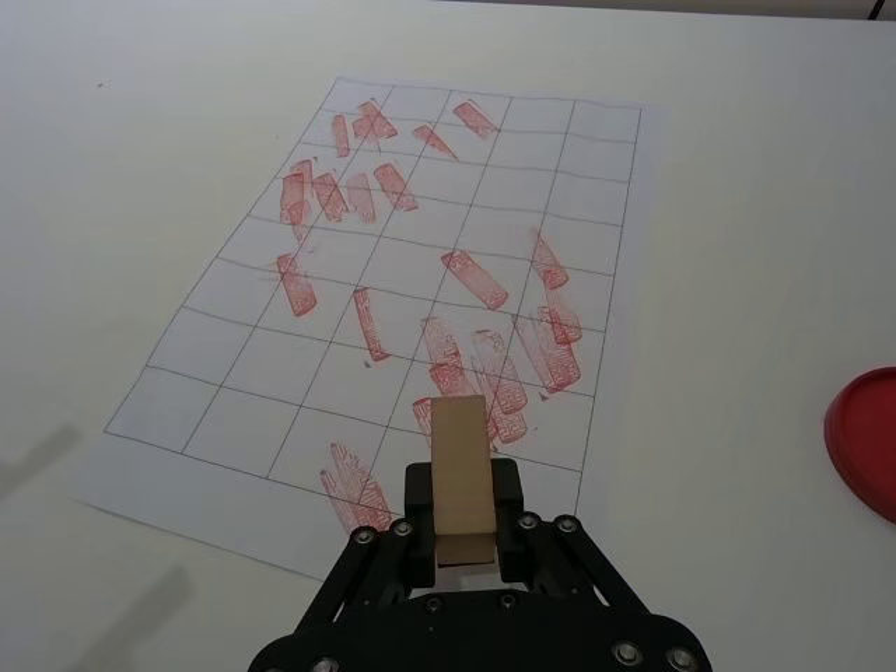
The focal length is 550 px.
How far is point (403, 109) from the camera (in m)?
0.339
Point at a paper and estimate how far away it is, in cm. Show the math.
Pixel: (424, 255)
Edge pixels: (204, 270), (598, 373)
Size in pixels = √((598 - 204)² + (373 - 270)²) = 407 px
Real size ≈ 20.1 cm
Distance = focal length × real size / size in pixels = 550 × 20.1 / 407 = 27.2 cm
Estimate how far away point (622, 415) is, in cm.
22.3
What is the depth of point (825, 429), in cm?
21.3
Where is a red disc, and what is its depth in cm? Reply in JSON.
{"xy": [860, 420], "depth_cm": 20.6}
